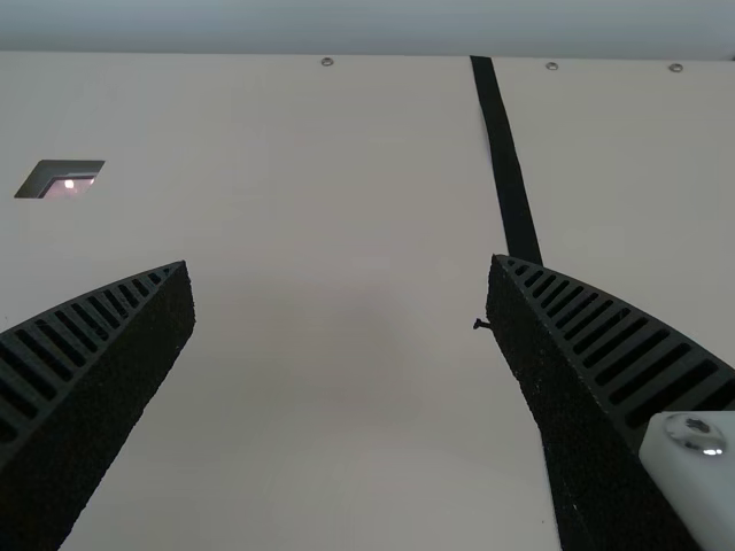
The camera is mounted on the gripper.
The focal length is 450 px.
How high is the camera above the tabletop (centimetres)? 26.8
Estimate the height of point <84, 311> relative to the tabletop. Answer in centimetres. 19.1
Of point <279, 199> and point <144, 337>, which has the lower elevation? point <279, 199>
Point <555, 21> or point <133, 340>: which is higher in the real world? point <133, 340>
